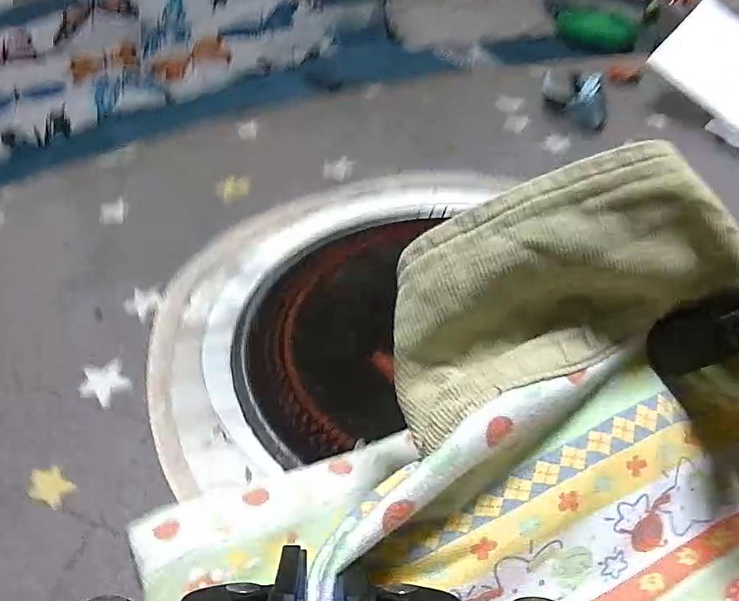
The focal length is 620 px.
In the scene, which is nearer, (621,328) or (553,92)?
(621,328)

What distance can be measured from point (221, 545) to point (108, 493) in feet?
0.192

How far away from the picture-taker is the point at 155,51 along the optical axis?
1621 millimetres

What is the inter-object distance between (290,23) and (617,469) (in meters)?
1.867

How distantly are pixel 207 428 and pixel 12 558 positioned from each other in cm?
9.7

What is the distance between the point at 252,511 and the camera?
0.207 metres

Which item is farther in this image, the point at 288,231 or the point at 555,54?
the point at 555,54

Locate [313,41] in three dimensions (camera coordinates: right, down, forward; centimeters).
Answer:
(-15.9, -81.8, 181.4)

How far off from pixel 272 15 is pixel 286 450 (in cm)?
179.4

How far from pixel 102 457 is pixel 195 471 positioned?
43 mm

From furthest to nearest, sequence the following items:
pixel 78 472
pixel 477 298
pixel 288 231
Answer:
pixel 288 231
pixel 78 472
pixel 477 298

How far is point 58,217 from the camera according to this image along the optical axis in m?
0.402

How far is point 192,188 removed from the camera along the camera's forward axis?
16.43 inches

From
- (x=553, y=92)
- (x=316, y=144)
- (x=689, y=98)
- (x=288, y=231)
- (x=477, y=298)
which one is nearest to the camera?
(x=477, y=298)

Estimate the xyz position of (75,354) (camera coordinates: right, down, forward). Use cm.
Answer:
(-14.6, 2.3, 28.4)

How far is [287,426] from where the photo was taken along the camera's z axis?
0.250 metres

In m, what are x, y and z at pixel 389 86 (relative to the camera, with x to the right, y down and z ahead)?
(0.021, -0.208, 0.577)

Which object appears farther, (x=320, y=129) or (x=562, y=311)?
(x=320, y=129)

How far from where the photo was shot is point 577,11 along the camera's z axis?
197.0 centimetres

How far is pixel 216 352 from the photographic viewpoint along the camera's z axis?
283mm

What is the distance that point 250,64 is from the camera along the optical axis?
67.43 inches

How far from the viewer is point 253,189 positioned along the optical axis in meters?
0.411

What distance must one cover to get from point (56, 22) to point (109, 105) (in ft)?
1.145
